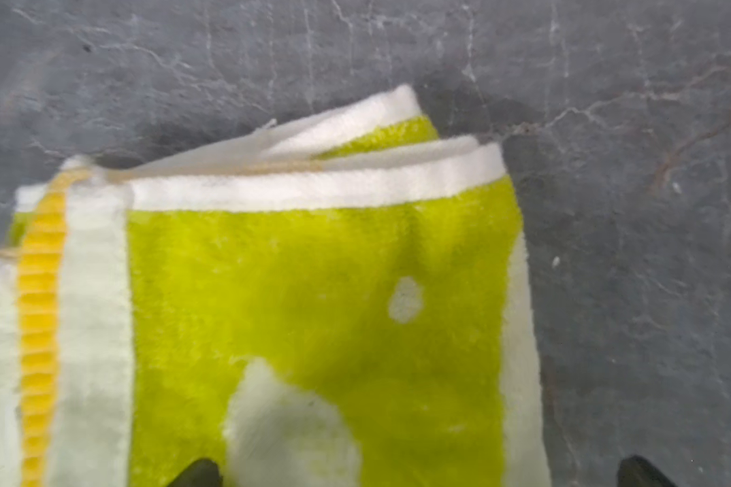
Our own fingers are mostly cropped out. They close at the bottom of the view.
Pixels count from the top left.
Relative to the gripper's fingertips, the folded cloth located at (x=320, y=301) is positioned 2 centimetres to the left, 3 centimetres up and 2 centimetres forward.
